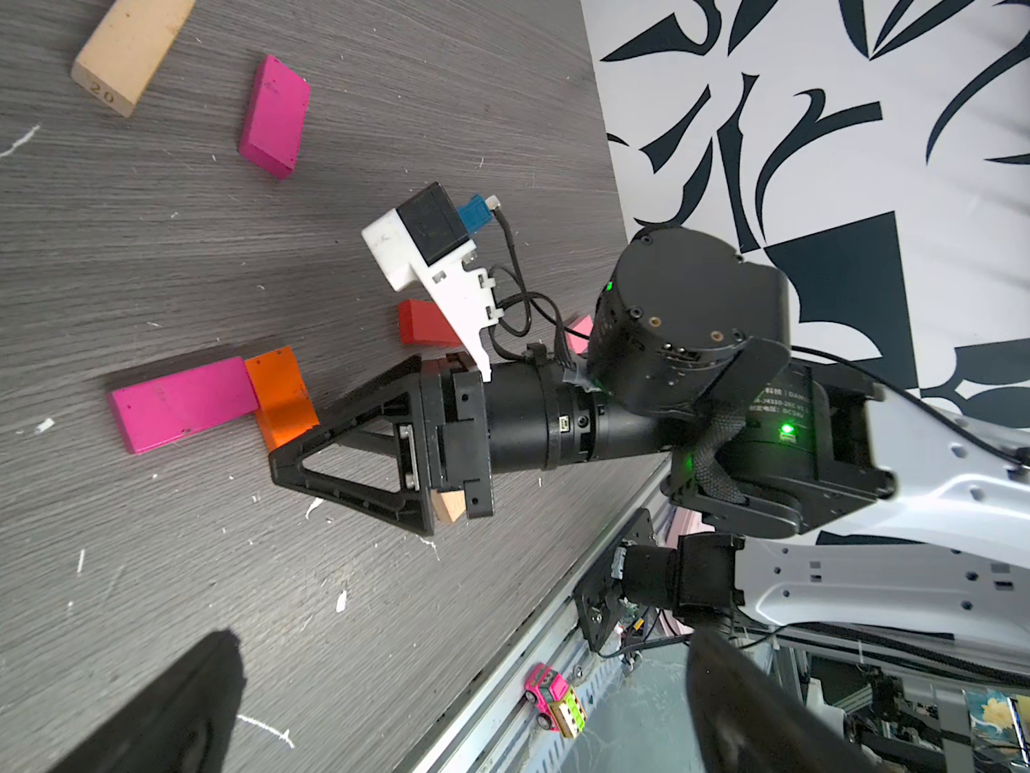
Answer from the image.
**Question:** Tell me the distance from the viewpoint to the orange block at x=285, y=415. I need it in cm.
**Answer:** 25.9 cm.

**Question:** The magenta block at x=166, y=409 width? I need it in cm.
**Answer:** 2.8 cm.

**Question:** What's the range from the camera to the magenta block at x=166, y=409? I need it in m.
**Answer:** 0.218 m.

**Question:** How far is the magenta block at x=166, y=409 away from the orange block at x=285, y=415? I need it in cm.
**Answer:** 5.9 cm.

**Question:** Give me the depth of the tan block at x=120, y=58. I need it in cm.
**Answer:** 21.6 cm.

